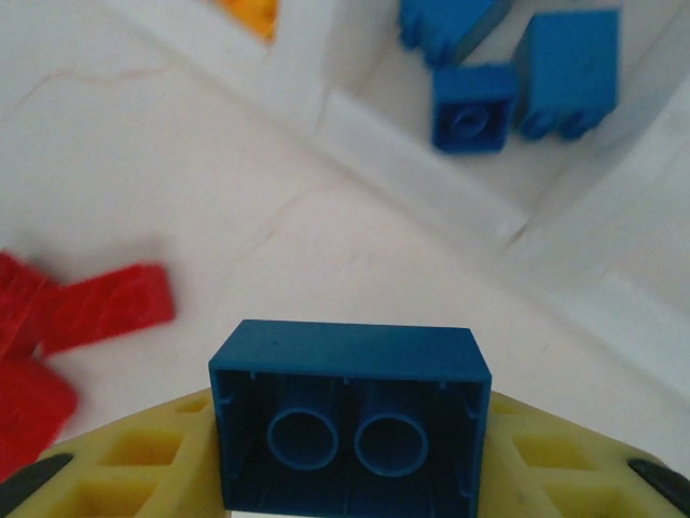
1. In a horizontally flipped copy of this photo, which side would the blue brick near (475, 97) be on compared with the blue lego near (348, 420), left or right?
left
2. If a radar at the camera scanned the scene, which of the blue brick near (475, 97) or the blue lego near (348, 420) would give the longer echo delay?
the blue brick
3. If the blue brick near (475, 97) is dragged toward the blue lego near (348, 420), which side of the blue brick near (475, 97) trails, left or right?
right
